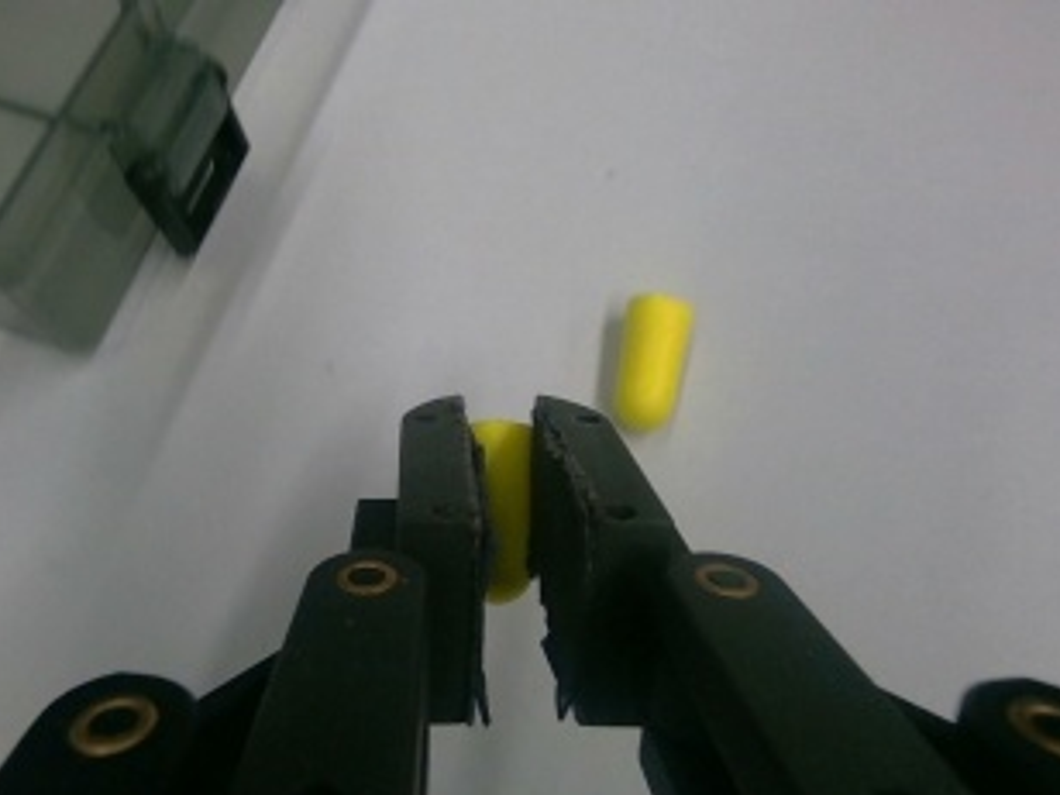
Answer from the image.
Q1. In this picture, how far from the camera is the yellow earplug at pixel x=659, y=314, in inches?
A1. Its depth is about 5.5 in.

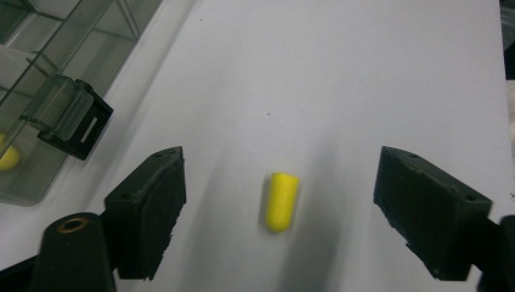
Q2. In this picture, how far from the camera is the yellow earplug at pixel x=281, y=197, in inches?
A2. Its depth is about 4.5 in.

